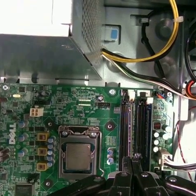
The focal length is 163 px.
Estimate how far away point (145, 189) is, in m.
0.08
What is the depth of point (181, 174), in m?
0.21
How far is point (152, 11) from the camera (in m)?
0.21
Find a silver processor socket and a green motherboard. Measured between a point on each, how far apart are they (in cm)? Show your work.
Silver processor socket: at (78, 156), depth ≈ 19.8 cm
Green motherboard: at (85, 106), depth ≈ 20.4 cm
Gap in the image plane ≈ 6.2 cm
Depth gap = 20.4 − 19.8 = 0.6 cm
Straight-line distance = √(gap in the image plane² + depth gap²) = √(6.2² + 0.6²) = 6.2 cm
